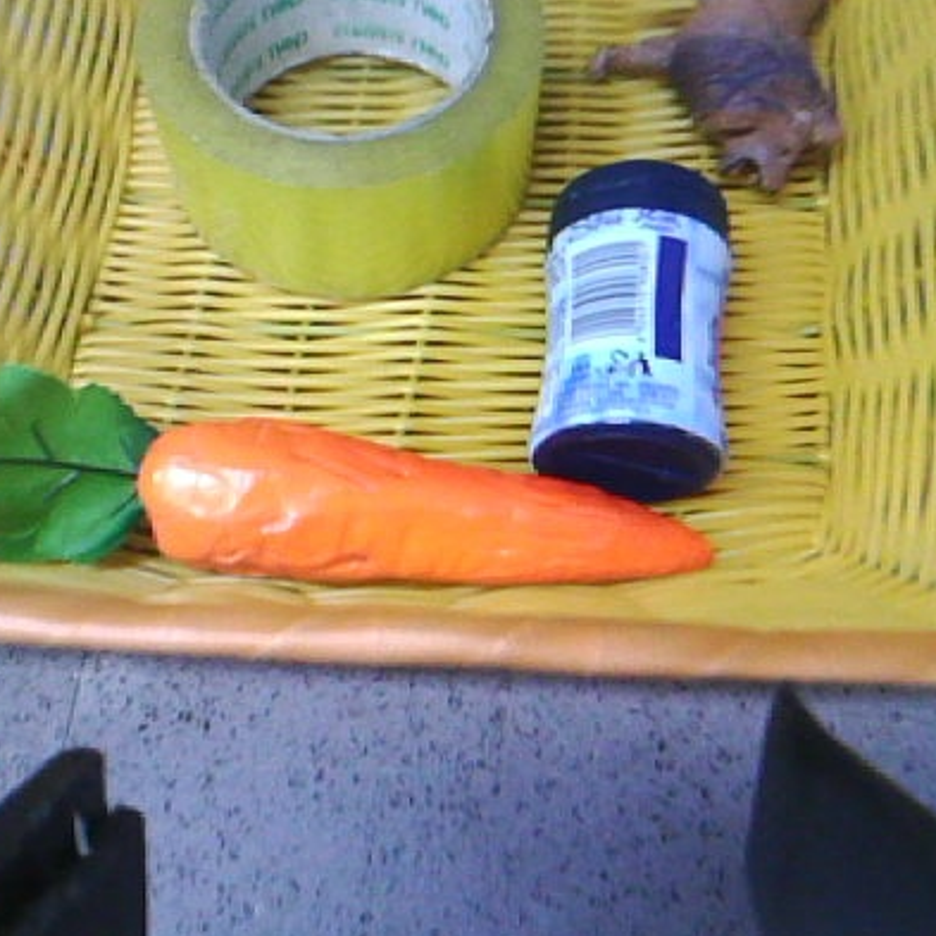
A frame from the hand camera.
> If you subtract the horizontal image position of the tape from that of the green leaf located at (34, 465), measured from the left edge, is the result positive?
No
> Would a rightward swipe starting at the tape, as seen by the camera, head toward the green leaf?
No
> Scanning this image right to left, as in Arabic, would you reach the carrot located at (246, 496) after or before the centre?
After
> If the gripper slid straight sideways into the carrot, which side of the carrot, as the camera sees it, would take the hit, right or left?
Right
